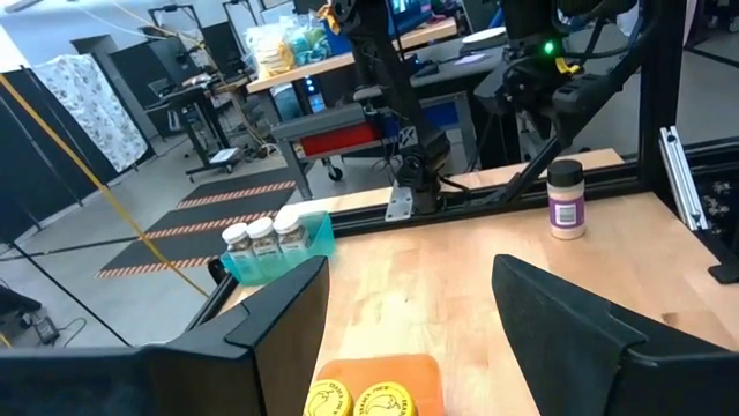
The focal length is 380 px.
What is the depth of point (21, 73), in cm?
430.1
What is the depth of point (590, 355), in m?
0.066
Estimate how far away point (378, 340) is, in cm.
49.3
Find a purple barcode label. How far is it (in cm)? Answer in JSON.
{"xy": [566, 209], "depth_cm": 52.9}
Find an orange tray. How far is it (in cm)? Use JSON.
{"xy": [411, 370], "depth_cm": 37.1}
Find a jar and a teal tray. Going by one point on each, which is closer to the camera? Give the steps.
Jar: pixel (566, 184), depth ≈ 51.3 cm
Teal tray: pixel (255, 272), depth ≈ 66.5 cm
Comparison: 51.3 < 66.5
Closer: jar
